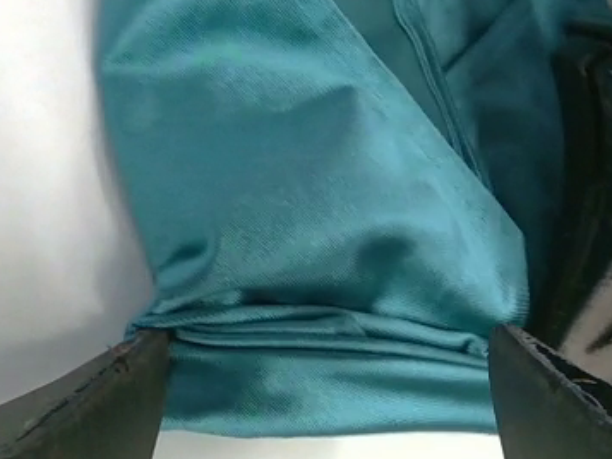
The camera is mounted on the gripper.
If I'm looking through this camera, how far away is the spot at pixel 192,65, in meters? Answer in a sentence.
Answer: The estimated depth of the spot at pixel 192,65 from the camera is 0.156 meters.
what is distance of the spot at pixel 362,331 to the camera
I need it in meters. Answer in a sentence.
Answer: The spot at pixel 362,331 appears at a camera distance of 0.171 meters.
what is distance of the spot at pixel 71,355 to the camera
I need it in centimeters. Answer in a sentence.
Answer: The depth of the spot at pixel 71,355 is 14.8 centimeters.
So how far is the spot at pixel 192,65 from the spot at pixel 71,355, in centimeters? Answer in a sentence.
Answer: A straight line from the spot at pixel 192,65 to the spot at pixel 71,355 would be 7.0 centimeters long.
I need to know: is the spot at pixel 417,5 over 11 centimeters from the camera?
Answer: yes
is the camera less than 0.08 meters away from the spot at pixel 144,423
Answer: no
